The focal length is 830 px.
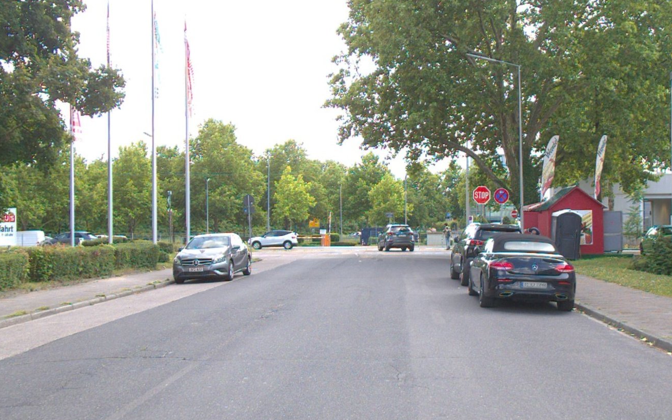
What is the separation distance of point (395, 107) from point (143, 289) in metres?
22.0

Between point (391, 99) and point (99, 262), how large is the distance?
2189 cm

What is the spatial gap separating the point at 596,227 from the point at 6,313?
28.0 m

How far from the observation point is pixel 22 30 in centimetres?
3729

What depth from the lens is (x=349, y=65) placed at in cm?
4935

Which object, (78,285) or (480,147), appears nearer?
(78,285)

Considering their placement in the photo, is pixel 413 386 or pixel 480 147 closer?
pixel 413 386

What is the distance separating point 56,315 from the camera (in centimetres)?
1684

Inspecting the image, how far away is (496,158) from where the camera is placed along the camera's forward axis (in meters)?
48.5

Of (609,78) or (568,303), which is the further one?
(609,78)

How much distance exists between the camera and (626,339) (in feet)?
38.6

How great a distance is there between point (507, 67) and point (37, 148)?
21263mm

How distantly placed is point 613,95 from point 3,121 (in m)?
25.3

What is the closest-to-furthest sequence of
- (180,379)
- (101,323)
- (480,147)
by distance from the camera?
(180,379) < (101,323) < (480,147)

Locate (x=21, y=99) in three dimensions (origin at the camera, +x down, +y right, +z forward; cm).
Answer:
(-363, -1082, 2902)

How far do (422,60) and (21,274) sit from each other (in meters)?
23.1

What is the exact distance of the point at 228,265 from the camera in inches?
1001

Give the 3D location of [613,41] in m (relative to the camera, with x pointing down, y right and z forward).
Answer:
(-7.43, 12.85, 38.05)

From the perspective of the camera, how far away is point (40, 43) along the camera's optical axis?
39092 millimetres

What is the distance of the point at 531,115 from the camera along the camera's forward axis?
45.6m

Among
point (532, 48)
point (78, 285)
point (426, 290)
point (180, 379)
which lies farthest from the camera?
point (532, 48)

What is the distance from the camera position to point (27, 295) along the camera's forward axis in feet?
65.7

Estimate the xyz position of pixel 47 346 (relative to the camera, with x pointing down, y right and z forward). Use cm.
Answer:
(183, -404, 1177)
